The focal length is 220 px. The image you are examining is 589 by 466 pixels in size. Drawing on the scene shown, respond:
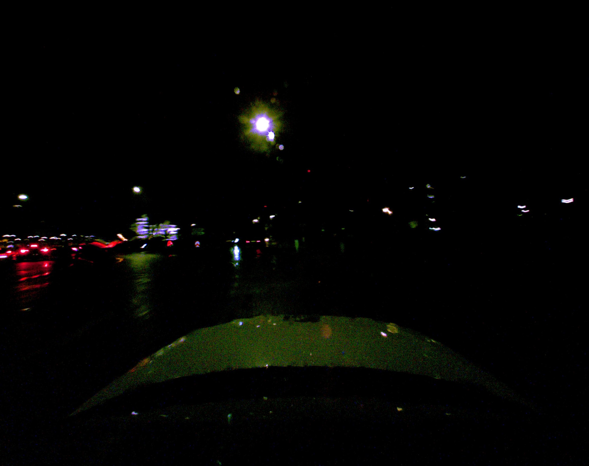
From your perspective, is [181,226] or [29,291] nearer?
[29,291]

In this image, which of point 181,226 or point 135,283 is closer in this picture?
point 135,283

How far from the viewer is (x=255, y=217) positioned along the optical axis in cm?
2748

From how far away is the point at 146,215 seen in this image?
3129 cm

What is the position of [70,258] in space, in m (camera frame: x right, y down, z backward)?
(-23.44, 2.70, -22.61)

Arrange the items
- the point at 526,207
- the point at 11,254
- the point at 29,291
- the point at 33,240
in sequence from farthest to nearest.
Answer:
1. the point at 33,240
2. the point at 11,254
3. the point at 526,207
4. the point at 29,291

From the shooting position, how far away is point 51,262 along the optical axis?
21.4 meters

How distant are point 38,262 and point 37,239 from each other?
95.9 ft

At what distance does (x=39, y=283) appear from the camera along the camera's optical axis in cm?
845

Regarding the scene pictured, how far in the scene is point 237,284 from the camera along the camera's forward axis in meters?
6.98

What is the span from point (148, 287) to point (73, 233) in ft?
176

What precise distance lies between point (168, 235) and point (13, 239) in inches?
1181

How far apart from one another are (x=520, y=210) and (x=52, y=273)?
3259 cm

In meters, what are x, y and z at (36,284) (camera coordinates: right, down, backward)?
(-10.01, 1.97, -8.41)

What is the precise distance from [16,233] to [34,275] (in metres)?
45.1

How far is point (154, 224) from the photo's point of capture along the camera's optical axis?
31743mm

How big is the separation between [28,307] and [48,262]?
77.5 feet

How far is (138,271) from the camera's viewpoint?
11322mm

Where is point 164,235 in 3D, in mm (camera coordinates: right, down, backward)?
(-19729, 611, -32396)

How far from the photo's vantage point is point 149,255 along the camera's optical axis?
36.3 metres

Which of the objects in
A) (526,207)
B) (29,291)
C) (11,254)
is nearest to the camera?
(29,291)

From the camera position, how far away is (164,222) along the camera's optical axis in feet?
106

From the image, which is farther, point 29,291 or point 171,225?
point 171,225
